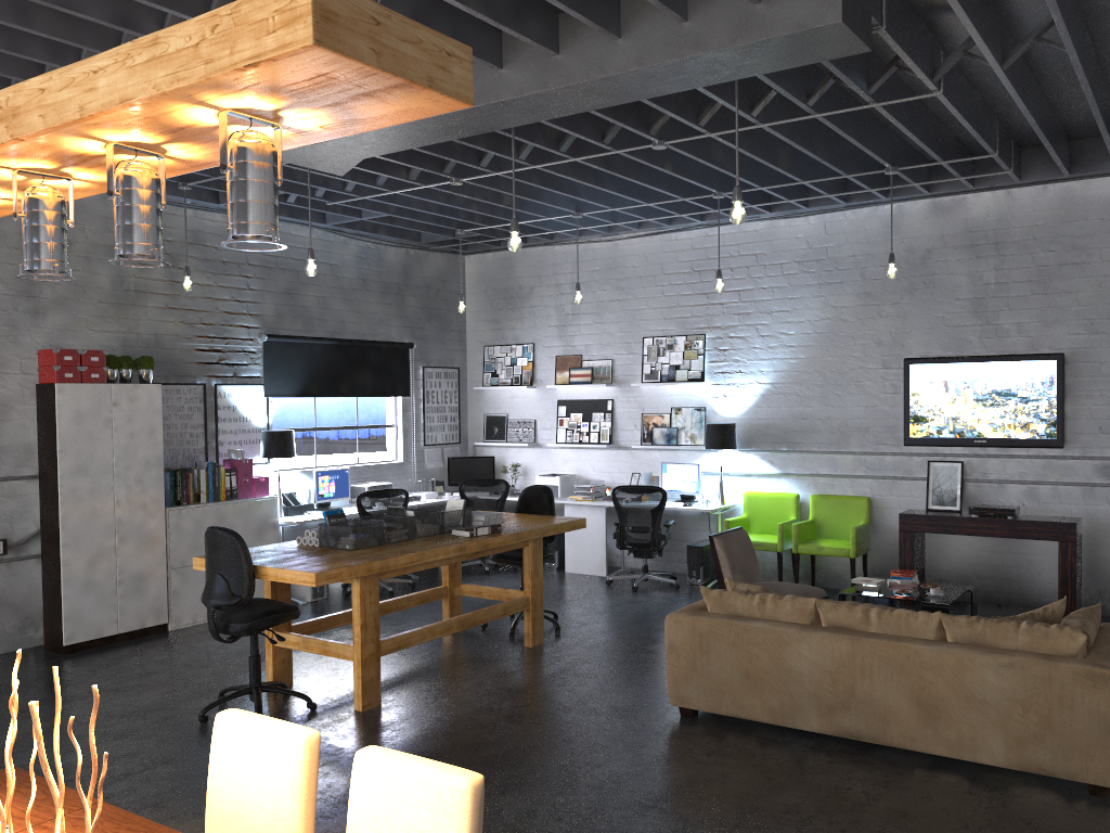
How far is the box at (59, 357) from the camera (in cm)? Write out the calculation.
Endpoints: (37, 358), (80, 357)
Physical span ≈ 32.6 cm
Span in the image = √((80 - 37)² + (358 - 357)²) = 43 px
Focal length ≈ 960 px
Depth = focal length × physical span / span in the image = 960 × 32.6 / 43 = 727.8 cm
